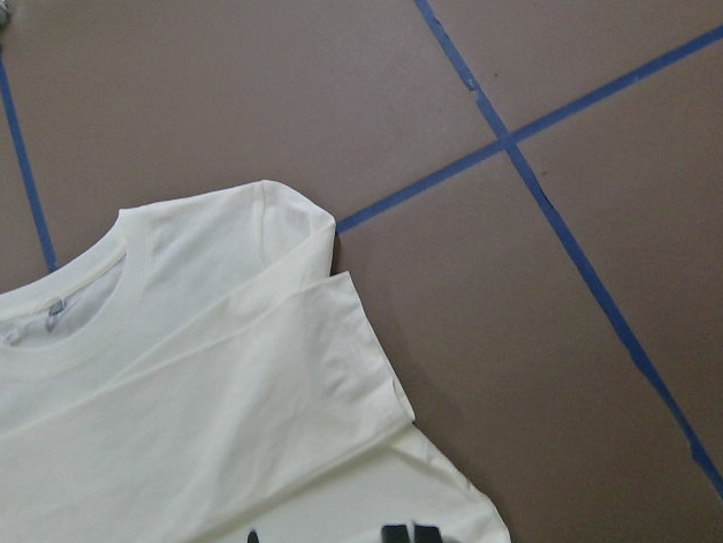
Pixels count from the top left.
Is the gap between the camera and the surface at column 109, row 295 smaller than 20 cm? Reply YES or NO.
NO

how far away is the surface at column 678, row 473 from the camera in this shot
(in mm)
344 mm

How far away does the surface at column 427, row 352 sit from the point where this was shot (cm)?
39.5 cm

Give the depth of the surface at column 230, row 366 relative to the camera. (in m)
0.412 m

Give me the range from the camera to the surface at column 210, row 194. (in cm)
46.2 cm

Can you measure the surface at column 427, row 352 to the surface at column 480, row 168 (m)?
0.151 m

